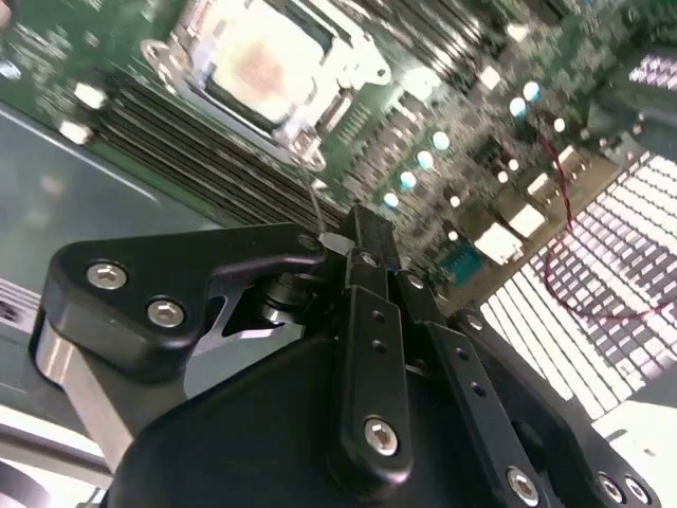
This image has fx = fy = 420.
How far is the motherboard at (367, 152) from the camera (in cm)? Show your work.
True size ≈ 27.7 cm
Edges: (92, 152), (641, 152)
Size in pixels = 641 − 92 = 549 px
Distance = focal length × true size / size in pixels = 420 × 27.7 / 549 = 21.2 cm
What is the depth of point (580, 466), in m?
0.08
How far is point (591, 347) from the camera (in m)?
0.17
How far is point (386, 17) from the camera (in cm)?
19.5
